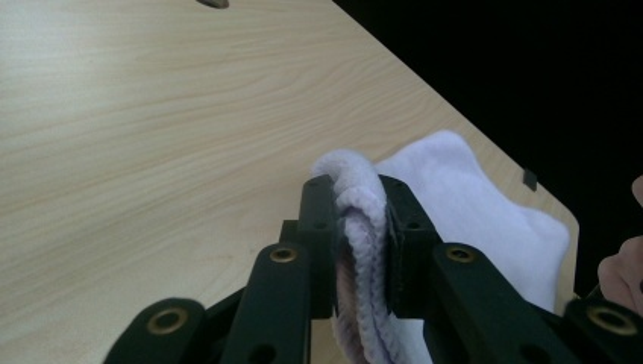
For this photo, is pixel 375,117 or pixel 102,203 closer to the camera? pixel 102,203
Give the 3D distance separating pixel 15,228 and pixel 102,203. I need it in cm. 3.8 cm
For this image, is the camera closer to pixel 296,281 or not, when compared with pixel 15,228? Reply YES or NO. YES
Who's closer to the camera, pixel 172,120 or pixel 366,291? pixel 366,291
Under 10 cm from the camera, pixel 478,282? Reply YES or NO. YES
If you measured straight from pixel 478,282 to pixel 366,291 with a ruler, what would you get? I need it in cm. 3.5 cm
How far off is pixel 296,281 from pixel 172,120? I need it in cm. 22.5 cm
